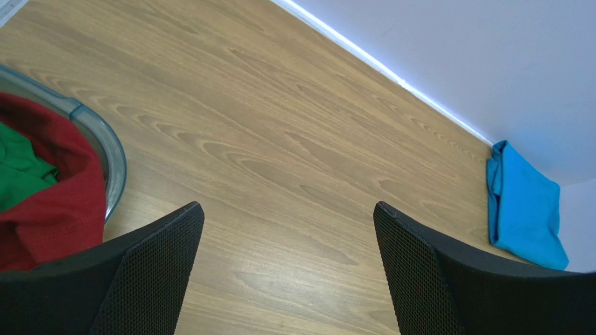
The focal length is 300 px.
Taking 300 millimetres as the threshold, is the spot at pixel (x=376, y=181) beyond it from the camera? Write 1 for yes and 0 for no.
1
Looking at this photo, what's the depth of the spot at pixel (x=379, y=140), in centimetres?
About 56.6 centimetres from the camera.
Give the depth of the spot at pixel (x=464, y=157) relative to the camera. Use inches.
Looks like 26.5 inches.
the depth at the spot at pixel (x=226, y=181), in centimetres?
41.2 centimetres.
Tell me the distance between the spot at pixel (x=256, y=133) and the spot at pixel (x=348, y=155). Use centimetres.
Approximately 16.5 centimetres.
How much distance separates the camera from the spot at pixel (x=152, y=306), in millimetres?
Approximately 100 millimetres.
